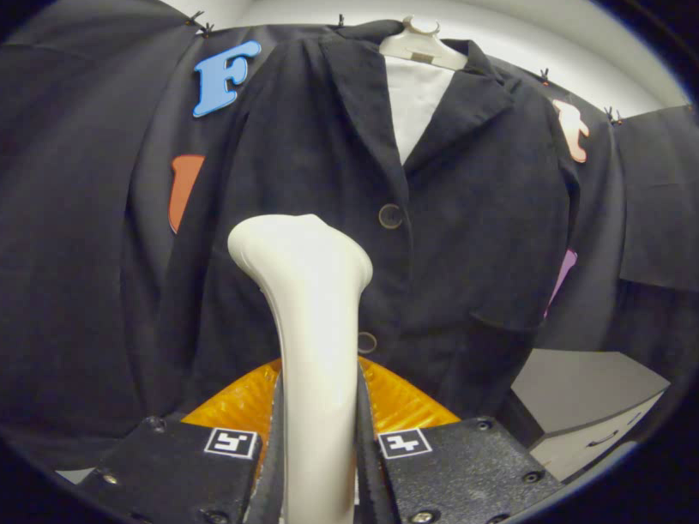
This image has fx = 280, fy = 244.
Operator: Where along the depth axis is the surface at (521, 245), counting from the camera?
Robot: 24.0 cm
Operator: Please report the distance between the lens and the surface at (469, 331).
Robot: 23.3 cm
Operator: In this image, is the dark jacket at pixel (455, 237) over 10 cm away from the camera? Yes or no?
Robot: yes
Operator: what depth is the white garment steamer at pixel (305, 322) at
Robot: 11.5 cm
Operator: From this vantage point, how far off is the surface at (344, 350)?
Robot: 11.4 cm
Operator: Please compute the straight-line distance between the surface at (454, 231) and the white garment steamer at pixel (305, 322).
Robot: 17.7 cm
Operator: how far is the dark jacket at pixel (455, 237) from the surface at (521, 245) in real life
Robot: 7.9 cm
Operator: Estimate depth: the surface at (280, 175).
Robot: 23.3 cm
